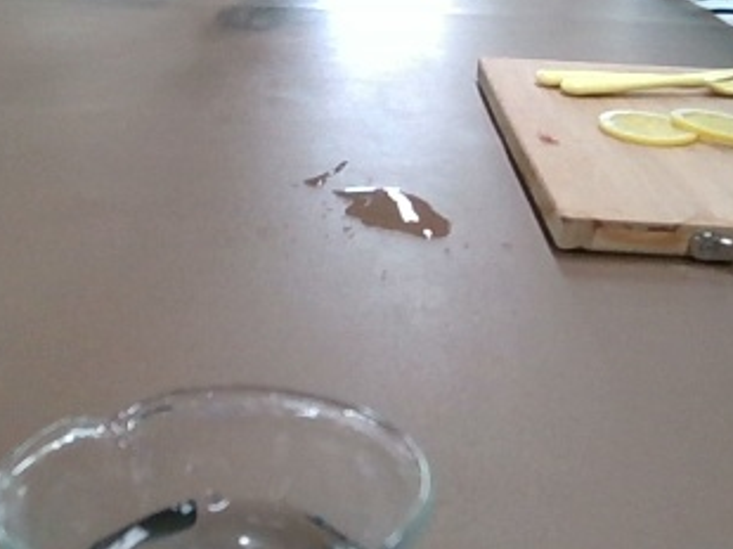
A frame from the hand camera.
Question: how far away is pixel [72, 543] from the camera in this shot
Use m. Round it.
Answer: about 0.16 m

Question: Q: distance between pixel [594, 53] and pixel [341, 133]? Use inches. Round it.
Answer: about 14 in

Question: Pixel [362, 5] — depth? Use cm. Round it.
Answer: about 100 cm

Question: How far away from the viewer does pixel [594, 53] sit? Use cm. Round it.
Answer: about 83 cm

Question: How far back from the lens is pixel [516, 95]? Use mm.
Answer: about 618 mm

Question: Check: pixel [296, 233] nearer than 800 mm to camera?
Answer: yep

